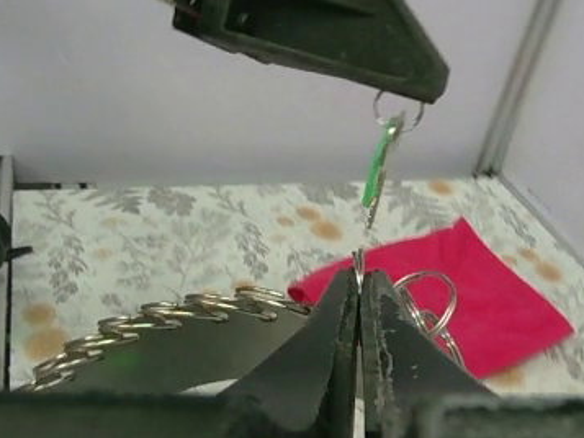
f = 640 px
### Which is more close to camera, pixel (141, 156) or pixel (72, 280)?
Pixel (72, 280)

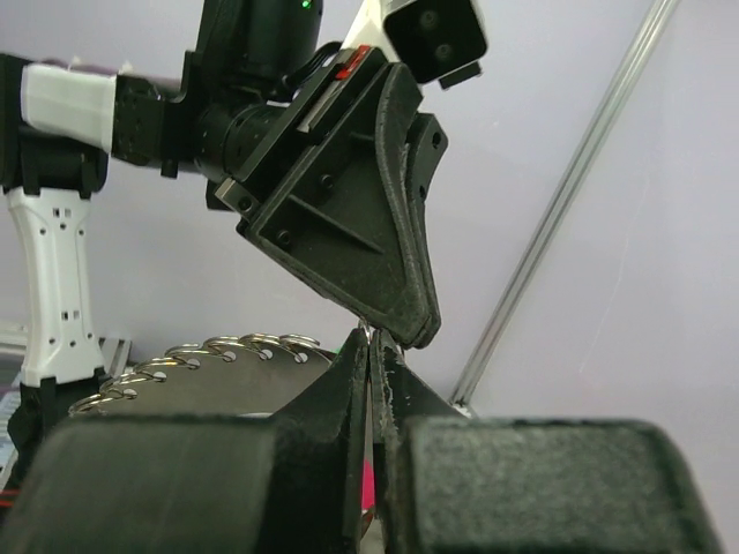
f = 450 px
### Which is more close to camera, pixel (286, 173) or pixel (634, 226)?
Pixel (286, 173)

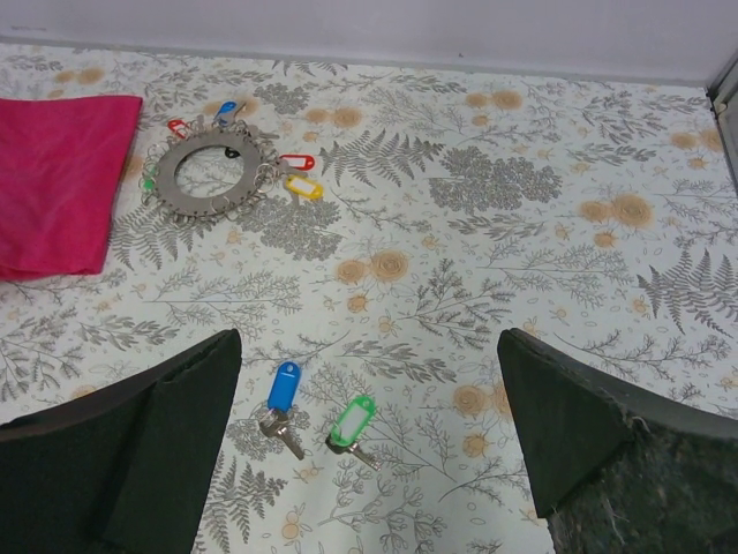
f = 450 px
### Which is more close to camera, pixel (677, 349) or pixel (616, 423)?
Pixel (616, 423)

